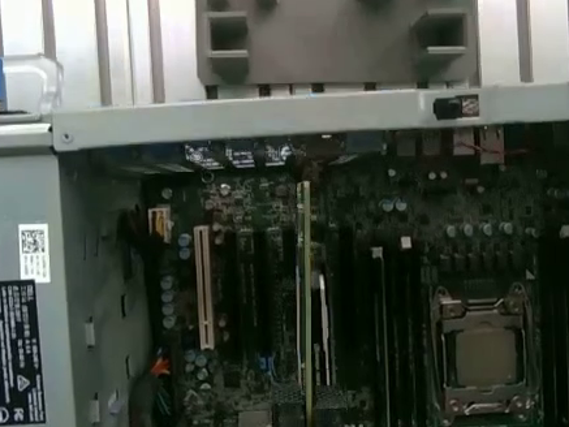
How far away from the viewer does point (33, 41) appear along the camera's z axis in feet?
1.24

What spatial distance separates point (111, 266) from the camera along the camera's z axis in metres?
0.29

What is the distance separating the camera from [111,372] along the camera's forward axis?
27.9cm

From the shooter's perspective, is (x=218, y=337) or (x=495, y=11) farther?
(x=495, y=11)

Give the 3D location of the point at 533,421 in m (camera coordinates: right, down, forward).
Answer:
(0.182, 0.152, 0.380)

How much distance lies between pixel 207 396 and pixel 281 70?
0.24 meters

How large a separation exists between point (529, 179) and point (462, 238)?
0.214ft

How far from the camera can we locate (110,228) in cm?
29.1

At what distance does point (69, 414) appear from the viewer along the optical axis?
0.23m

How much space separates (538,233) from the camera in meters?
0.37

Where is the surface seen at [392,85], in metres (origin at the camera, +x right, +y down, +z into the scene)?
(0.081, -0.097, 0.390)

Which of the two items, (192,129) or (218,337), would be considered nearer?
(192,129)

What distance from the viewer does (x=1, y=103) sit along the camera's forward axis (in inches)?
8.85

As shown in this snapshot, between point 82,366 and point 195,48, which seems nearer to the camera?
point 82,366

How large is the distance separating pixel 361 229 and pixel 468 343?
111 mm

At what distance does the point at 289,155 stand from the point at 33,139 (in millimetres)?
136

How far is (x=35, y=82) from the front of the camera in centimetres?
24.7
